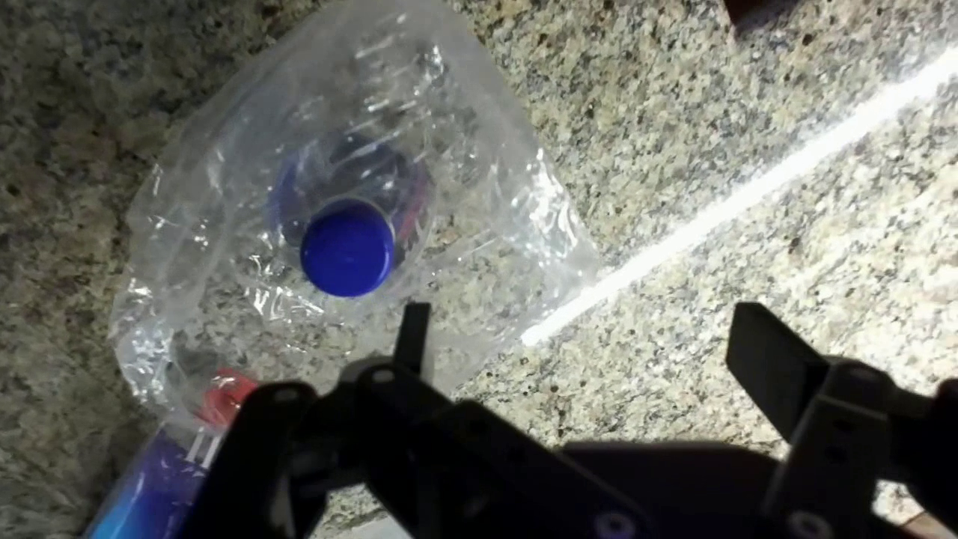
Compared to 0.06 metres, is the blue cap wider? -> No
